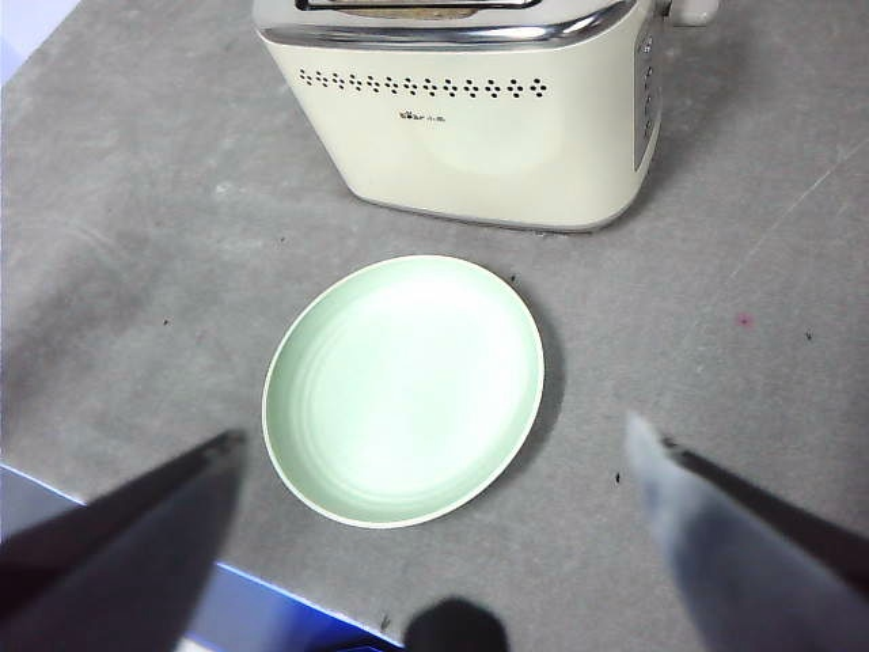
1. Along the gripper's pointing direction, how far is the fingertip plane from the pale mint-green plate at pixel (402, 393)? Use centimetres.
roughly 27.1 cm
2. What's the planar correction from the current tool axis to the toaster at pixel (498, 112)? Use centimetres.
3.2 cm right, 5.8 cm up
3. Is the tool tip left of the pale mint-green plate at pixel (402, 393)?
no
